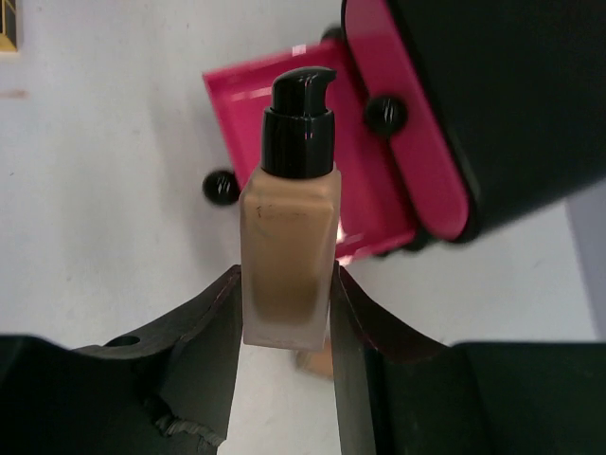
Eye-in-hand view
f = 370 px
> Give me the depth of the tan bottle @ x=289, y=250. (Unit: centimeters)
12.4
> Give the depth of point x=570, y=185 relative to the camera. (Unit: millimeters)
233
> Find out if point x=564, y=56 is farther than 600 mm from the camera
nope
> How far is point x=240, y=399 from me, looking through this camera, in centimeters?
33.7
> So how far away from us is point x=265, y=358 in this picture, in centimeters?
34.9
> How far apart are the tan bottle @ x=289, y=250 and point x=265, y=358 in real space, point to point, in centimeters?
25.3
